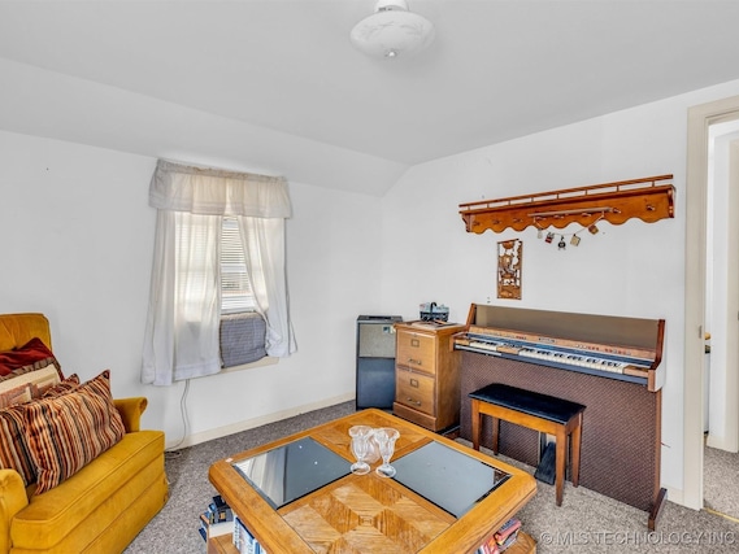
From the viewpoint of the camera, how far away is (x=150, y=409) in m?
2.76

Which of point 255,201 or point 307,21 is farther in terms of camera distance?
point 255,201

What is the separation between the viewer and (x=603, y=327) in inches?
99.7

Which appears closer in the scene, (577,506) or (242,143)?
(577,506)

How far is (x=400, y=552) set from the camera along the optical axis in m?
1.25

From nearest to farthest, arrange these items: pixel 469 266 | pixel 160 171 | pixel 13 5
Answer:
pixel 13 5 < pixel 160 171 < pixel 469 266

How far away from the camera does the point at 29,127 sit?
7.39 ft

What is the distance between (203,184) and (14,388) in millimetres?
1730

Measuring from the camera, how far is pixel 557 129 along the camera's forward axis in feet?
9.19

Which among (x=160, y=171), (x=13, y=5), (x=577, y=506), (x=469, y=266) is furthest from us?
(x=469, y=266)

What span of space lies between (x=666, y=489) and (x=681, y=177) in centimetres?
185

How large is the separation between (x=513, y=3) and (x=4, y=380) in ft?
8.69

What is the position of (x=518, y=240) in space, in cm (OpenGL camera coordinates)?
(114, 28, -298)

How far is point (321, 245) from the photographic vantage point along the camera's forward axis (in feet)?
12.2

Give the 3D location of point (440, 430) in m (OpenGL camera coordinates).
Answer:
(0.57, -1.24, -3.12)

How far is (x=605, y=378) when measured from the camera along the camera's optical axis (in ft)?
7.64

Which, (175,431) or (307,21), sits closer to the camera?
(307,21)

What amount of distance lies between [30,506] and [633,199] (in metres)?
3.34

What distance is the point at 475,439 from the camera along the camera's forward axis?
266 centimetres

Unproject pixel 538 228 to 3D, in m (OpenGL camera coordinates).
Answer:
(1.22, 0.35, -2.82)

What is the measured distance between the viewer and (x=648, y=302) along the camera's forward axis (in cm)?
239

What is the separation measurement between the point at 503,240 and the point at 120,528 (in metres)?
2.96

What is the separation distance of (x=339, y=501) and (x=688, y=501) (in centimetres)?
214
